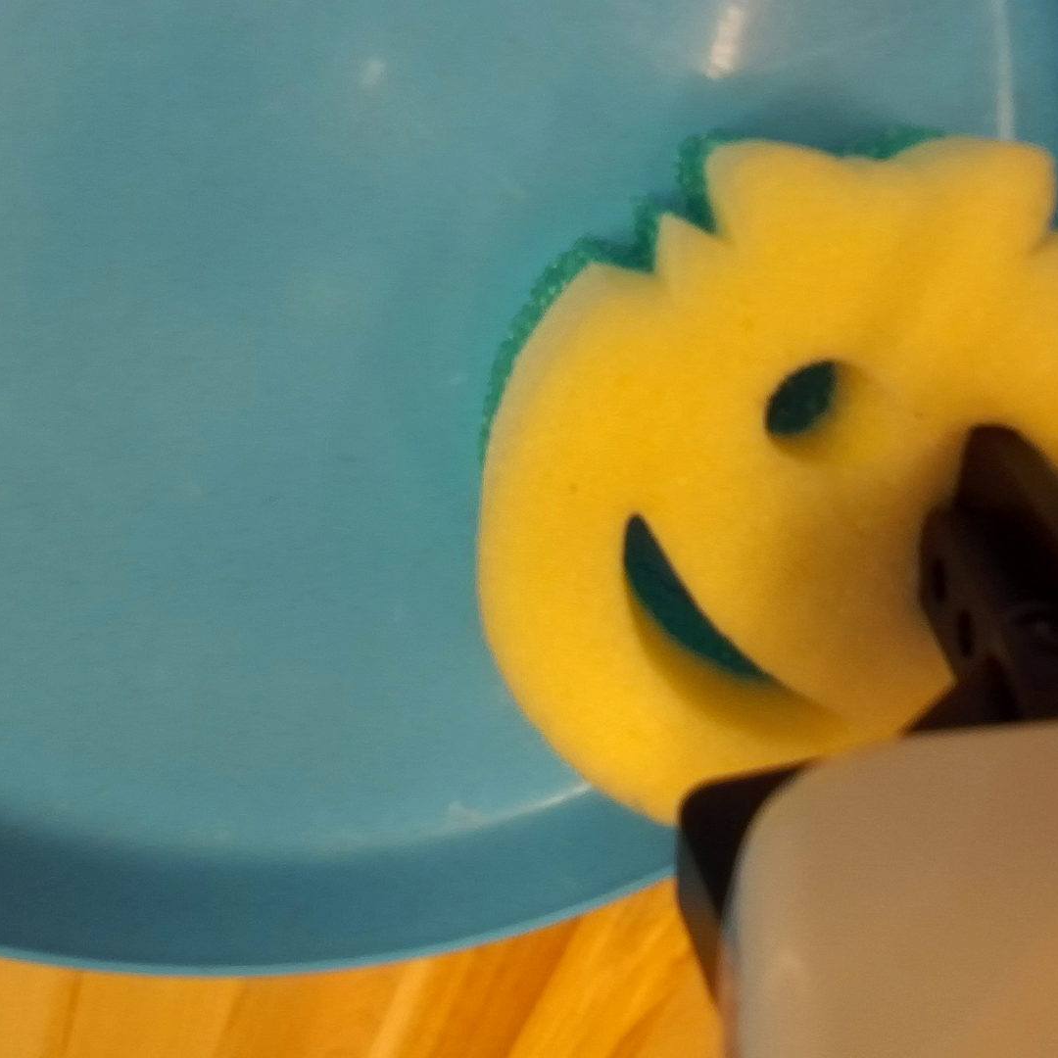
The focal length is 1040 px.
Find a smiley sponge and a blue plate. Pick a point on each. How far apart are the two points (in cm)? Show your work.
Smiley sponge: pixel (848, 310), depth ≈ 13.6 cm
Blue plate: pixel (117, 248), depth ≈ 14.5 cm
Difference in the image plane ≈ 10.0 cm
Depth difference = 14.5 − 13.6 = 0.9 cm
Total distance = √(difference in the image plane² + depth difference²) = √(10.0² + 0.9²) = 10.0 cm
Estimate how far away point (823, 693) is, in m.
0.159
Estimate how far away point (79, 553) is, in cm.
16.6
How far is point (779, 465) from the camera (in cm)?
14.4
